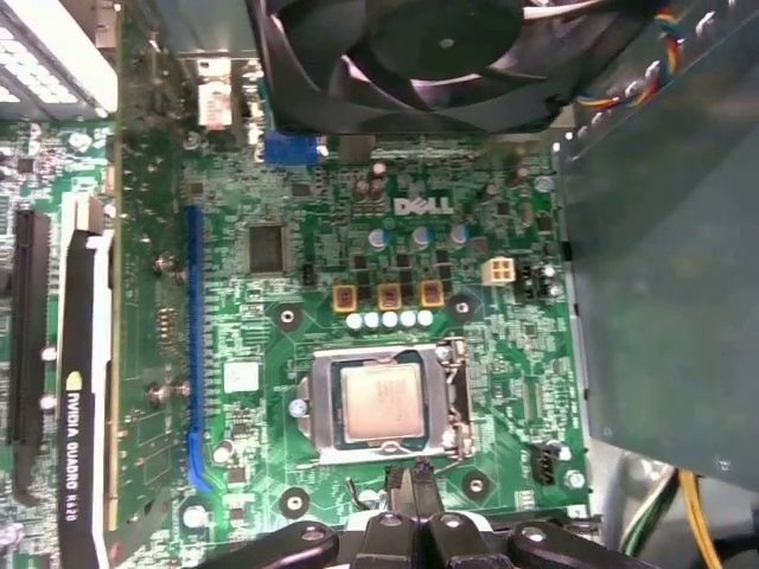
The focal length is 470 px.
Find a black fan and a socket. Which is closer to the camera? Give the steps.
Black fan: pixel (403, 59), depth ≈ 12.0 cm
Socket: pixel (316, 408), depth ≈ 19.2 cm
Comparison: 12.0 < 19.2
Answer: black fan
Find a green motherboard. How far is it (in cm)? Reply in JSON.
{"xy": [499, 357], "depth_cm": 20.6}
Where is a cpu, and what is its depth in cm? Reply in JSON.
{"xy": [382, 403], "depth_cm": 19.1}
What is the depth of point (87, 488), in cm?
11.6
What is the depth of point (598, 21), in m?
0.124
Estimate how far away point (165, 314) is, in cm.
15.4
